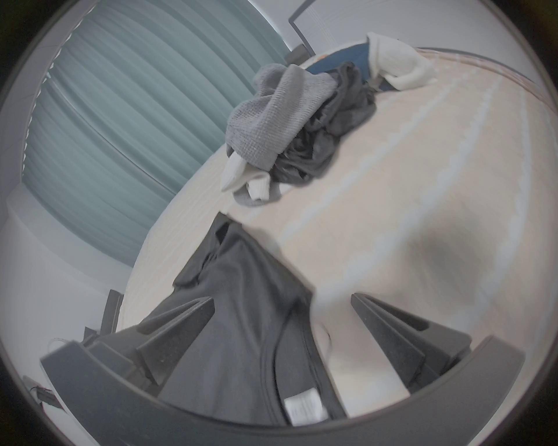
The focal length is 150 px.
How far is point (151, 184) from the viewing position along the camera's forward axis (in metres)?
1.213

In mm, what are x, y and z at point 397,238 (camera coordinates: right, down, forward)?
(88, 11, 93)

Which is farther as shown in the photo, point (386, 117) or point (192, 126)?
point (192, 126)

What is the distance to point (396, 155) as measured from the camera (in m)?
0.126

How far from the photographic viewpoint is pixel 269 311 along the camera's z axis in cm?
11.4

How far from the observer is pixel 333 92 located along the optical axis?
14.5 cm

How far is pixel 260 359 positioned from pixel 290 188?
187 mm

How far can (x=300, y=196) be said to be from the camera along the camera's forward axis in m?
0.179

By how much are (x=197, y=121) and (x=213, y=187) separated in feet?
3.565

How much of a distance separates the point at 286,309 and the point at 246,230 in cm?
12.3

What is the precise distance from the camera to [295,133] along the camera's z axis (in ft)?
0.463

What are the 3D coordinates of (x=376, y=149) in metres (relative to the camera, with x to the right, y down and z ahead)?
(0.115, -0.088, 0.148)

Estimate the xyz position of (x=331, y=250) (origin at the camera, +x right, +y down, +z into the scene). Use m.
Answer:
(0.045, 0.023, 0.121)

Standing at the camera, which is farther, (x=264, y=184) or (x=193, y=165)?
(x=193, y=165)

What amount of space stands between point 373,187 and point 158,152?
1639mm

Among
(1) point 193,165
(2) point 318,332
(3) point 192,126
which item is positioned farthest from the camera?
(1) point 193,165

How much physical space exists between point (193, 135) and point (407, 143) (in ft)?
4.877

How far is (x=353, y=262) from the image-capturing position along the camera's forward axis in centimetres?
10.6

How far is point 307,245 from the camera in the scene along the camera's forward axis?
13.8 centimetres

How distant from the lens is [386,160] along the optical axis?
132mm

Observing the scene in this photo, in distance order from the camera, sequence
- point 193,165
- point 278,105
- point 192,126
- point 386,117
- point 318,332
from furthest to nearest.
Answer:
1. point 193,165
2. point 192,126
3. point 386,117
4. point 278,105
5. point 318,332

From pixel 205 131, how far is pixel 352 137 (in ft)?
4.493

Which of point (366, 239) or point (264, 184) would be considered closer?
point (366, 239)
